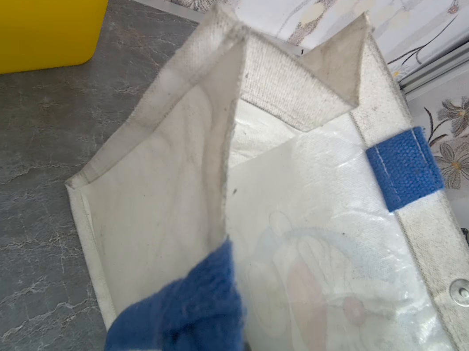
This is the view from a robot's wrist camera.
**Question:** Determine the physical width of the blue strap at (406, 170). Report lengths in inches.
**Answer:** 1.2 in.

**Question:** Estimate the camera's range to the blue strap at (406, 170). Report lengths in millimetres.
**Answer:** 160 mm.

